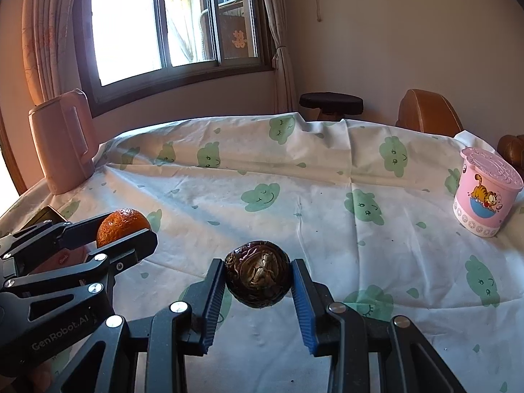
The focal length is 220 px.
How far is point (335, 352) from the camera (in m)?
0.063
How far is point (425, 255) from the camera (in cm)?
16.7
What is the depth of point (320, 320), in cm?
7.1
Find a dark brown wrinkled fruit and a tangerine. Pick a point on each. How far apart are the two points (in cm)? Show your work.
Dark brown wrinkled fruit: pixel (258, 278), depth ~ 10.3 cm
Tangerine: pixel (121, 226), depth ~ 13.2 cm
Gap across the image ~ 9.6 cm
Depth gap = 13.2 - 10.3 = 2.9 cm
Straight-line distance = sqrt(gap across the image**2 + depth gap**2) = sqrt(9.6**2 + 2.9**2) = 10.0 cm
